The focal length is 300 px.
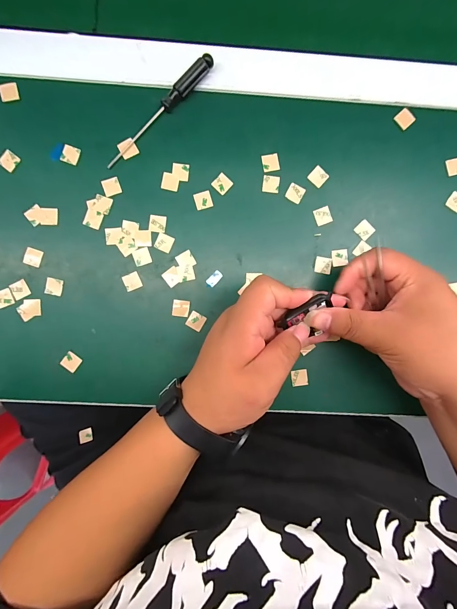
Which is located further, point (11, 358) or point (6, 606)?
point (11, 358)

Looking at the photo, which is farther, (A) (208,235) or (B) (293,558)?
(A) (208,235)

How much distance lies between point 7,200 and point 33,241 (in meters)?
0.04

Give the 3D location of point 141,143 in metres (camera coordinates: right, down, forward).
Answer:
(-0.081, -0.150, 0.283)

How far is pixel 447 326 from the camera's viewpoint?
0.702 feet

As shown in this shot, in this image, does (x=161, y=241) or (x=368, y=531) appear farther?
(x=161, y=241)

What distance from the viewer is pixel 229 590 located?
0.17 metres

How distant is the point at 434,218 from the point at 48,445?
0.53m

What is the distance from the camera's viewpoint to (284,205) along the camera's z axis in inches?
11.34

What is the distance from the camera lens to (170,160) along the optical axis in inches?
11.15

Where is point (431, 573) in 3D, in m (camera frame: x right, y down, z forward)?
(0.115, 0.153, 0.172)

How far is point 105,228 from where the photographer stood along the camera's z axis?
0.28 meters

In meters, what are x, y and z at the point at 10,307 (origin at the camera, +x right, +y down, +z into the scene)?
(-0.201, 0.002, 0.280)

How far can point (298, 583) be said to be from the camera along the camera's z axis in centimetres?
16.4

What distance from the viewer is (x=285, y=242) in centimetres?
28.8

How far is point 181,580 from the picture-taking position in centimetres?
17.4

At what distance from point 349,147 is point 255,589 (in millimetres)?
344

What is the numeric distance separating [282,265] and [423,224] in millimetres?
145

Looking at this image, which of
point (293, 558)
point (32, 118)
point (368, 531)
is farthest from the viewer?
point (32, 118)

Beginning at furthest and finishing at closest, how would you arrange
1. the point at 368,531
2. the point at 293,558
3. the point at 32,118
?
the point at 32,118 > the point at 368,531 > the point at 293,558

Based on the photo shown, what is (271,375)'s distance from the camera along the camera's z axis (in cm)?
21.1

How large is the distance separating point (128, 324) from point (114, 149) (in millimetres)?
164

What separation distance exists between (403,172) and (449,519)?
289 mm
